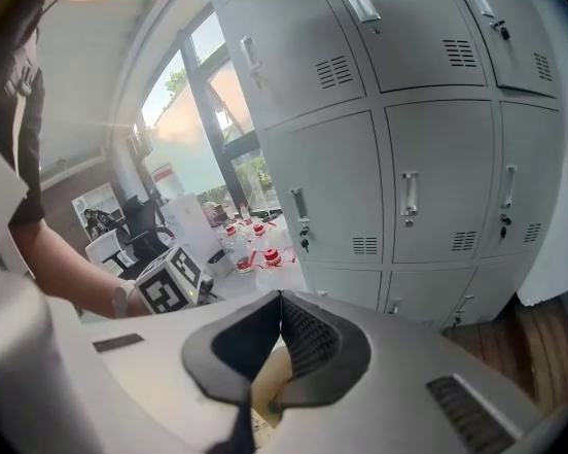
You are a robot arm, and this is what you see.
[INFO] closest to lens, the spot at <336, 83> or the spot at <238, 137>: the spot at <336, 83>
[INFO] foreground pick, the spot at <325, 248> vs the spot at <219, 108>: the spot at <325, 248>
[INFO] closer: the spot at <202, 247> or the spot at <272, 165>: the spot at <272, 165>
